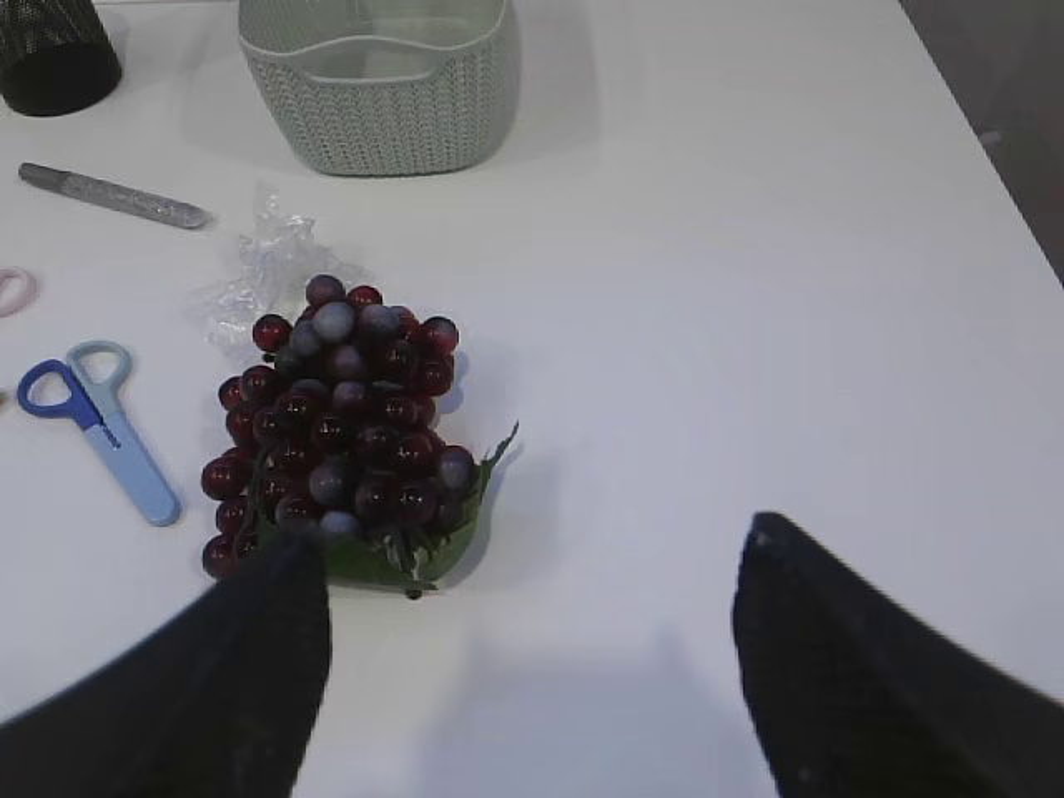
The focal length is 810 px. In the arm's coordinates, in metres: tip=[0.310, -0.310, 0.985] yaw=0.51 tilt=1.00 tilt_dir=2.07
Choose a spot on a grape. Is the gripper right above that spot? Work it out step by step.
Grape: at (341, 426)
Going straight down, the gripper lands at: (516, 755)
Gap right in the picture ≈ -0.072 m
Gap up in the picture ≈ 0.118 m
Picture right, in the arm's axes = (cos(yaw), sin(yaw)) = (cos(0.51), sin(0.51)) = (0.873, 0.488)
Picture up, in the arm's axes = (-sin(yaw), cos(yaw)) = (-0.488, 0.873)
Move = gap right * picture right + gap up * picture up = -0.072 * (0.873, 0.488) + 0.118 * (-0.488, 0.873) = (-0.120, 0.068) m
Target = tip + move = (0.310, -0.310) + (-0.120, 0.068) = (0.190, -0.242) m
Length of the move = sqrt((-0.120)^2 + 0.068^2) = 0.138 m
Lined up (within 0.02 m)? 0.138 >= 0.02, so no
